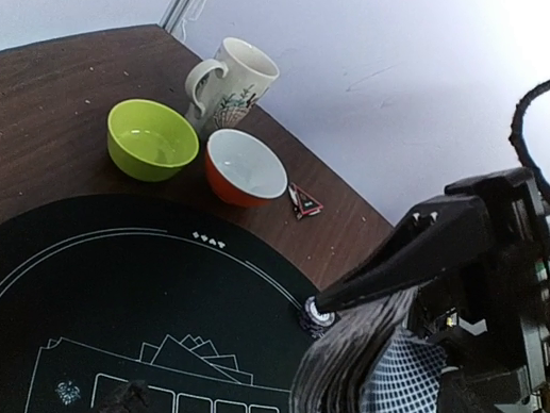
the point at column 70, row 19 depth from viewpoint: 0.471 m
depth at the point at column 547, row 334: 0.114 m
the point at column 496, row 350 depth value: 0.133 m
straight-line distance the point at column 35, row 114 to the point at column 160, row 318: 0.288 m
